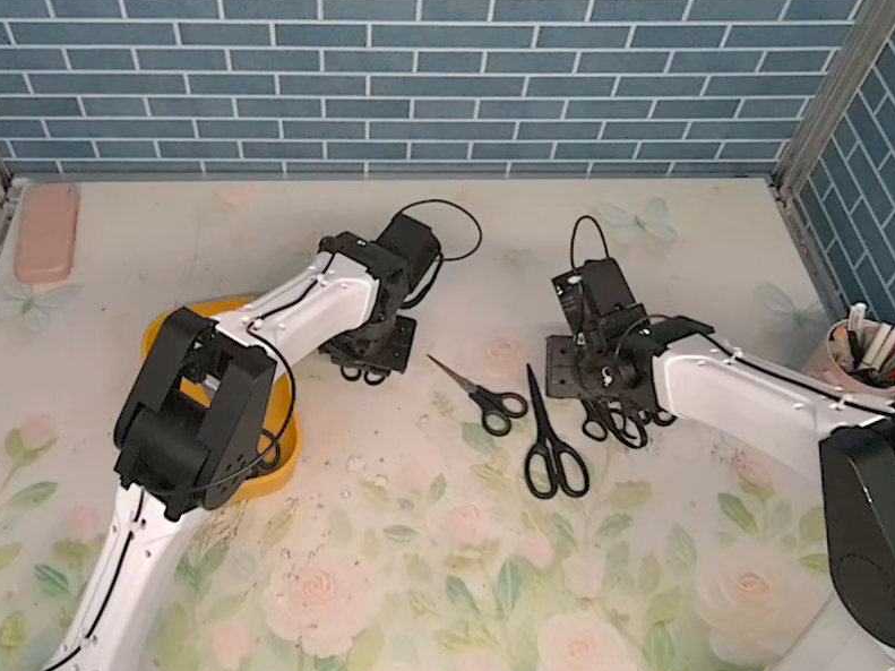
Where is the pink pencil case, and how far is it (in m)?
(45, 234), 1.136 m
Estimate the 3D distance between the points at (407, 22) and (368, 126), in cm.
18.0
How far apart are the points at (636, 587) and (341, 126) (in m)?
0.700
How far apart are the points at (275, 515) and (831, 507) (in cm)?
57.0
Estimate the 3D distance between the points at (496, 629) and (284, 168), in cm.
71.4
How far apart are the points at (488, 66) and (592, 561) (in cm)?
62.8
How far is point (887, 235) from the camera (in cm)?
105.9
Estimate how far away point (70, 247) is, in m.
1.142
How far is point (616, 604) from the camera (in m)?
0.855
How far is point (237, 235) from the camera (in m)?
1.200
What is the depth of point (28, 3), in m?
1.040
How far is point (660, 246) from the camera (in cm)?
117.2
